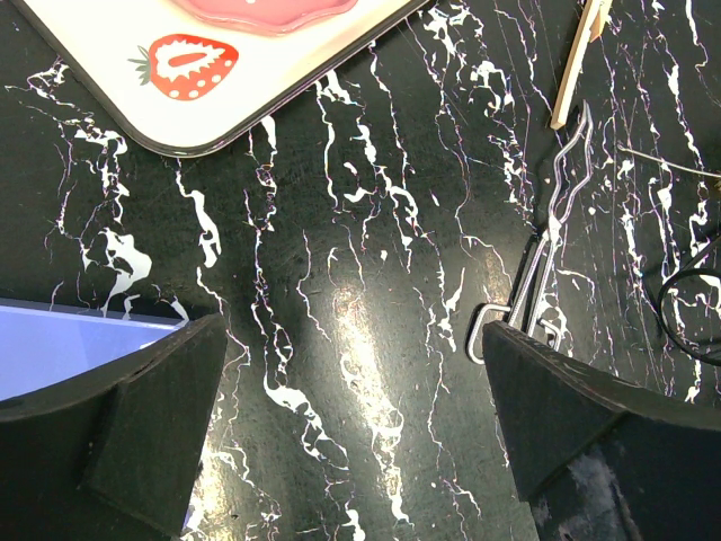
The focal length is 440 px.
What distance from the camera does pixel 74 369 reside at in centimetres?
27.0

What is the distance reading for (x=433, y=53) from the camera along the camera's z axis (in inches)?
13.44

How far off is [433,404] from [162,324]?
0.197 meters

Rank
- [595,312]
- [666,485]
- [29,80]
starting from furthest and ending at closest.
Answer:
[595,312] > [29,80] > [666,485]

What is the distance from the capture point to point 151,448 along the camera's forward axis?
0.095m

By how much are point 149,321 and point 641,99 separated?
1.443 feet

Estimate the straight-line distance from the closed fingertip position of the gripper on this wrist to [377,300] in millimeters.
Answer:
174

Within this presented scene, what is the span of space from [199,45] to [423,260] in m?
0.216

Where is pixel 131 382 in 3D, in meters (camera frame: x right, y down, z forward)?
(-0.046, 0.021, 0.087)

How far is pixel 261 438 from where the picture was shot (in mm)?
299

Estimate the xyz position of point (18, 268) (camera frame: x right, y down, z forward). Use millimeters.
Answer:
(-212, -4, 268)

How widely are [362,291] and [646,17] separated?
14.26 inches

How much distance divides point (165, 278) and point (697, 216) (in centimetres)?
45.4

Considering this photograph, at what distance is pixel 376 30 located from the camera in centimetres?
31.9

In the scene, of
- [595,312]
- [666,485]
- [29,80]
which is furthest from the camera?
[595,312]

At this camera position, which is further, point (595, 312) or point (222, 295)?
point (595, 312)

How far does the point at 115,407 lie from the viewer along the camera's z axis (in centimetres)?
8.0

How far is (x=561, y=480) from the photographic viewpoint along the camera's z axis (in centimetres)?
9.4

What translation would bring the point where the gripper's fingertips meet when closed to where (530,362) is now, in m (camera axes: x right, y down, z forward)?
(0.045, 0.003, -0.038)

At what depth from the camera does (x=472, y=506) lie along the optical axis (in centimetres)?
33.3

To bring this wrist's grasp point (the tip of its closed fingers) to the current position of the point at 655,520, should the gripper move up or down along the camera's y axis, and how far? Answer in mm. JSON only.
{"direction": "down", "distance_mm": 19}

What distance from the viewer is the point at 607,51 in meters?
0.382

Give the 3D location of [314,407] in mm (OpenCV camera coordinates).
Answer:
(-33, 93, 308)

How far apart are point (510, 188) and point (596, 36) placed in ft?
0.511

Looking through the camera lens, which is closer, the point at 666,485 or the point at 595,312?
the point at 666,485

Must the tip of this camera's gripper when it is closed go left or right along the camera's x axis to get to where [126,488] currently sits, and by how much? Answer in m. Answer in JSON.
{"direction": "left", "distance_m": 0.044}

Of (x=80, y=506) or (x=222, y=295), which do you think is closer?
(x=80, y=506)
